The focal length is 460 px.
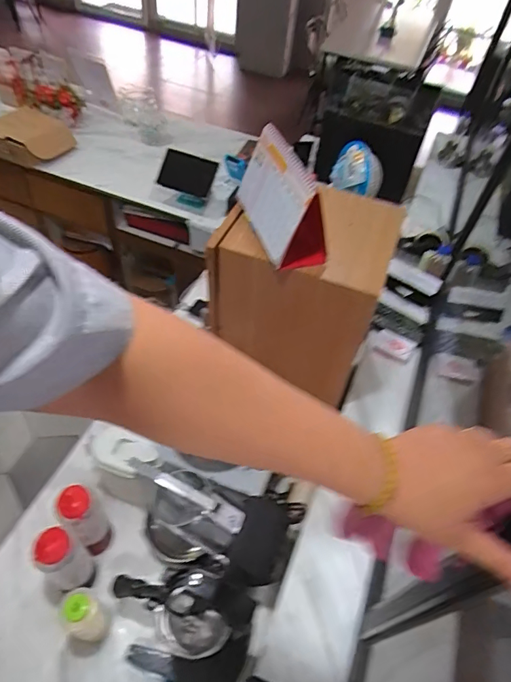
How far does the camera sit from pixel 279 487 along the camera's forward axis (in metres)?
1.097

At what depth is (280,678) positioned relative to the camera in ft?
2.368

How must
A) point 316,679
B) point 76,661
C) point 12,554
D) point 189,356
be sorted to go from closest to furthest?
point 189,356 < point 316,679 < point 76,661 < point 12,554

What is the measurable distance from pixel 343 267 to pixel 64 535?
2.293 ft

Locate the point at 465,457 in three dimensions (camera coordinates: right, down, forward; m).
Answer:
(0.156, 0.087, 0.342)

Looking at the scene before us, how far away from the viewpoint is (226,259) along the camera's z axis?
854 mm

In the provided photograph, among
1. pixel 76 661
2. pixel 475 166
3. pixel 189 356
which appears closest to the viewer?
pixel 189 356

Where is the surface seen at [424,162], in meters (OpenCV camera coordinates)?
(0.844, -0.890, 2.286)

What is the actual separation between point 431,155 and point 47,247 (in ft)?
8.091

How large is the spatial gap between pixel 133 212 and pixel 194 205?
28.2 cm

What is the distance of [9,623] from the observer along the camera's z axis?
900mm

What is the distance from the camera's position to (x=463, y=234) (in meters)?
1.355

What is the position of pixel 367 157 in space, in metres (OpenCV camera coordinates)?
(0.478, -0.786, 1.962)

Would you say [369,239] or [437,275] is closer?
[369,239]

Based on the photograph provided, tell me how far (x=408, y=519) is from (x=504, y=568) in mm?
70

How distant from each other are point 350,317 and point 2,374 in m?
0.695

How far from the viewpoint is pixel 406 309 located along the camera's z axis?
1377mm

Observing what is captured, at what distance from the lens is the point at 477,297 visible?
4.465ft

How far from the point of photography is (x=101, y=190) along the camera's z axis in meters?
2.034

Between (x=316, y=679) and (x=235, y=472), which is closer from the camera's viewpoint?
(x=316, y=679)

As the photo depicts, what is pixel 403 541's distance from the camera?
0.810 metres

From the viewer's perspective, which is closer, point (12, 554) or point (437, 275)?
point (12, 554)

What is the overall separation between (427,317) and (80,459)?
3.381 feet
